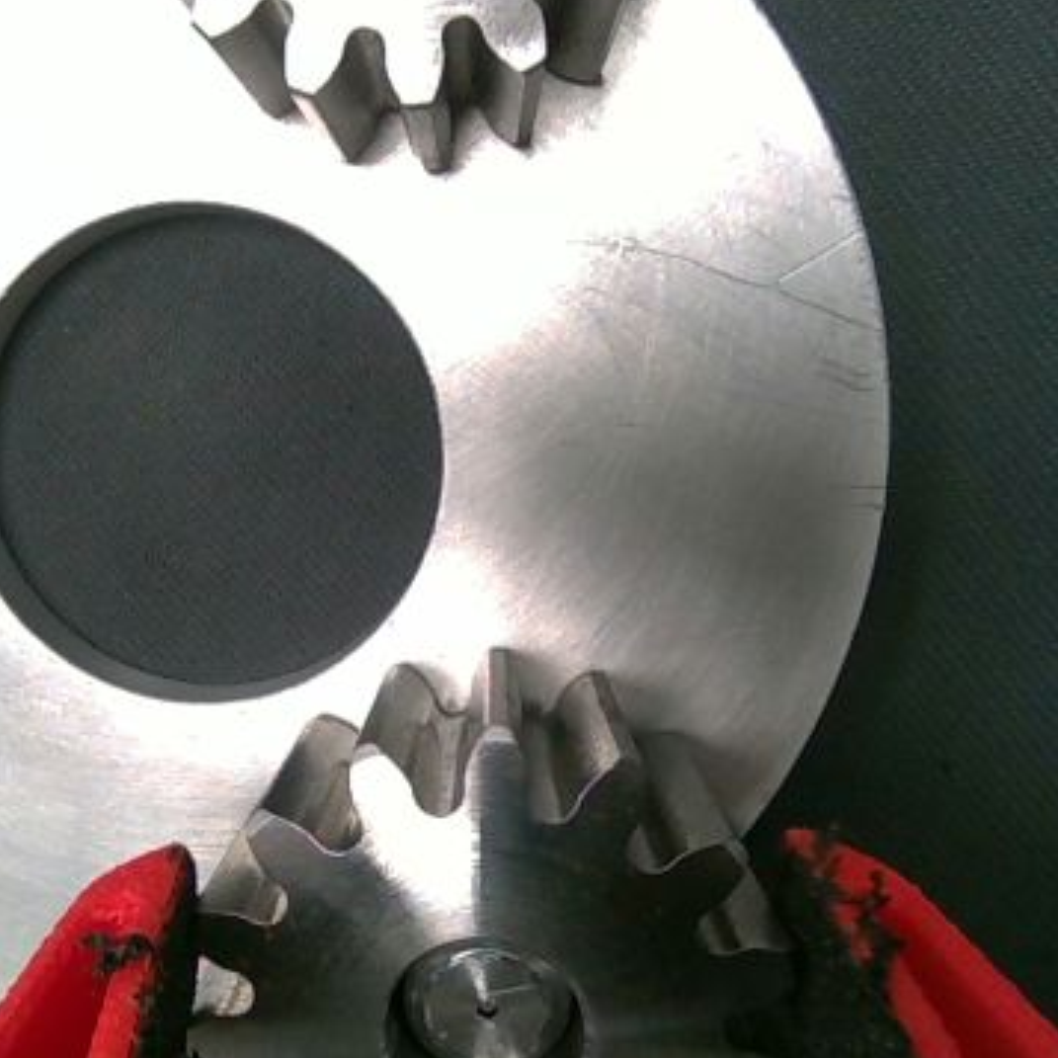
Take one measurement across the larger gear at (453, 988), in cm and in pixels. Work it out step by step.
Physical size ≈ 4.5 cm
Opposite edges: (200, 1050), (768, 912)
Size in pixels = √((768 − 200)² + (1050 − 912)²) = 585 px
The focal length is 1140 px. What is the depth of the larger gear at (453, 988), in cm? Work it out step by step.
Distance = focal length × physical size ÷ size in pixels = 1140 × 4.5 ÷ 585 = 8.8 cm
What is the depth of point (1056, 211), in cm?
11.4
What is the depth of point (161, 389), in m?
0.122
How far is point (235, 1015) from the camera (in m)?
0.089
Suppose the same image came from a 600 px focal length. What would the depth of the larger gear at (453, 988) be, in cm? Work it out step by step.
Distance = focal length × physical size ÷ size in pixels = 600 × 4.5 ÷ 585 = 4.6 cm
